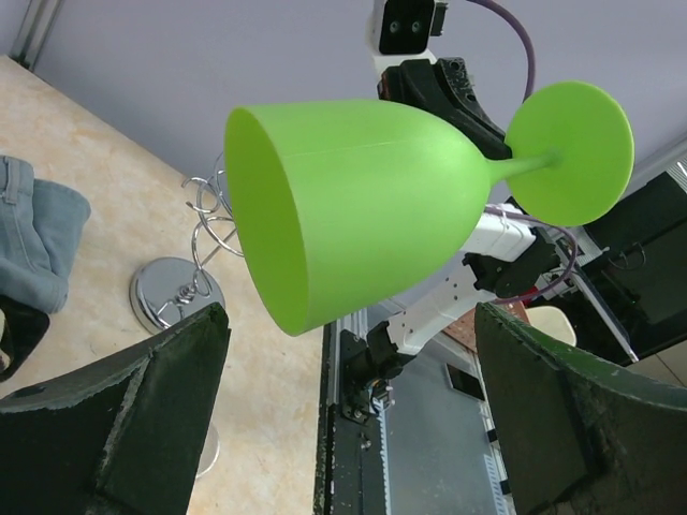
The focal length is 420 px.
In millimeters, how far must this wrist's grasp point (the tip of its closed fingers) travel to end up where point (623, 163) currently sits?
145

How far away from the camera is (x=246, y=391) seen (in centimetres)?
63.7

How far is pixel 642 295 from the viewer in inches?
163.90

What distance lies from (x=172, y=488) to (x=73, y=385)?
0.042 m

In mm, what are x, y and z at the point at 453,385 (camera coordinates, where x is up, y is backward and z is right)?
(-326, -1068, 267)

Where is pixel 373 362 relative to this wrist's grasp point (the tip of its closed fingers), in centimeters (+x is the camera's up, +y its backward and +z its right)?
(-17.0, -61.5, 4.3)

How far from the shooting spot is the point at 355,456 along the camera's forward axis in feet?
2.325

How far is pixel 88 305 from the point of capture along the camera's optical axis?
54.0cm

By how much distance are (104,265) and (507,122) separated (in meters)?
0.743

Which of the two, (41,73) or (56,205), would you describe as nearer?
(56,205)

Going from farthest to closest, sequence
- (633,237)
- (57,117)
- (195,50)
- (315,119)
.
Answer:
(633,237), (195,50), (57,117), (315,119)

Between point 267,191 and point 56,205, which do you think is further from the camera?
point 56,205

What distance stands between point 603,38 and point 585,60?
41 mm

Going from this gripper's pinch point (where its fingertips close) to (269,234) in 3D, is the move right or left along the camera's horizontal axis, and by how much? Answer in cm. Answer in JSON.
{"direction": "left", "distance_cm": 3.0}

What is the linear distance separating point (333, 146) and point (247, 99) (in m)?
0.744

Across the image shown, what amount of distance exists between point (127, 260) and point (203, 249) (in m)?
0.145

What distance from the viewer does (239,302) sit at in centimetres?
73.5

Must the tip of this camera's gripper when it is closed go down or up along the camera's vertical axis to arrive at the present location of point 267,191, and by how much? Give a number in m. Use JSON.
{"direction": "up", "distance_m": 0.042}

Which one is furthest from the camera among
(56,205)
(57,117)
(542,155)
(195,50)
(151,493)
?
(195,50)

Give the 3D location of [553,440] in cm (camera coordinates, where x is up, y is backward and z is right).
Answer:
(-3.9, -9.0, 4.4)

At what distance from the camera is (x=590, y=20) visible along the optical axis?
70.2cm

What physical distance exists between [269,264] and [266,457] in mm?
525

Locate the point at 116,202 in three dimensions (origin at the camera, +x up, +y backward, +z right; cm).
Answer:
(9.0, -66.9, -37.3)

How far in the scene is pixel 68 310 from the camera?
1.694 ft

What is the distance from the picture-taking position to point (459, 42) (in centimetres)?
72.1

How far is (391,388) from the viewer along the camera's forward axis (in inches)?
34.62

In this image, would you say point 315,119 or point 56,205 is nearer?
point 315,119
